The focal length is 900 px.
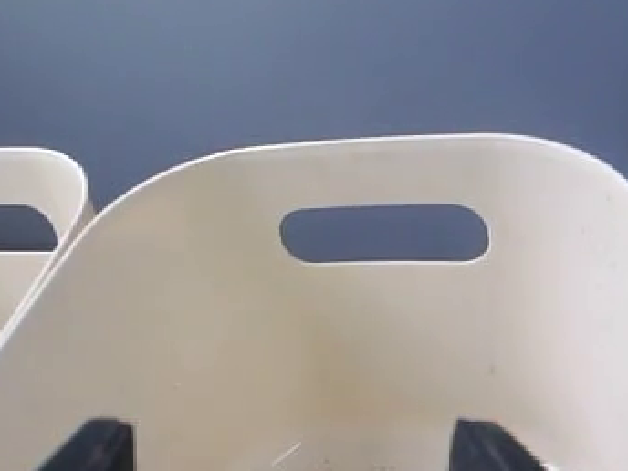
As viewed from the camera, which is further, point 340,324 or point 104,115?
point 104,115

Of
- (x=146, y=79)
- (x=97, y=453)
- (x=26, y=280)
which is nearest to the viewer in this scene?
(x=97, y=453)

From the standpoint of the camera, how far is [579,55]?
0.608 m

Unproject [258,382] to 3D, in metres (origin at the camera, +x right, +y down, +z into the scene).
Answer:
(-0.022, 0.059, 0.360)

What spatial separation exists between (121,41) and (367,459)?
474 mm

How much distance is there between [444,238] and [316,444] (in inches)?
13.01

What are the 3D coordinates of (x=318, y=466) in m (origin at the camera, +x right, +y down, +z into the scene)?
(0.002, 0.096, 0.372)

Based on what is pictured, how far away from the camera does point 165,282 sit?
0.316m

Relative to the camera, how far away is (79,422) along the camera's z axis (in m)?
0.281

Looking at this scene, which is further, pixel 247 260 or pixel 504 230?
pixel 247 260

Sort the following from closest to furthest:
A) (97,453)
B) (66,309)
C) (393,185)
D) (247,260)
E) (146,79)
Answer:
1. (97,453)
2. (66,309)
3. (393,185)
4. (247,260)
5. (146,79)

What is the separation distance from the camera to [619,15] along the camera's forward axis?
58.2cm

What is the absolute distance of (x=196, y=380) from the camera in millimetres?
337

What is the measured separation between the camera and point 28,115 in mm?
832

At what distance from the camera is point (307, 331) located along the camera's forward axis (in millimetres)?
352

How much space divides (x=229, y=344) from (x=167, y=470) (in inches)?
2.03

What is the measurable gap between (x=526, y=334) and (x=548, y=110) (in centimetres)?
35.9

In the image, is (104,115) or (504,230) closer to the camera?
(504,230)

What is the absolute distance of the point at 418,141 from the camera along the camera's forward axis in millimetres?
292

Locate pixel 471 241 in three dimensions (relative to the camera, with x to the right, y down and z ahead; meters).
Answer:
(0.116, 0.005, 0.664)

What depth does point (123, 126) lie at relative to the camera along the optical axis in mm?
797

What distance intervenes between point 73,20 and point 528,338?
0.540 meters

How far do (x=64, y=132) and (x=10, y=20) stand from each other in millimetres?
113
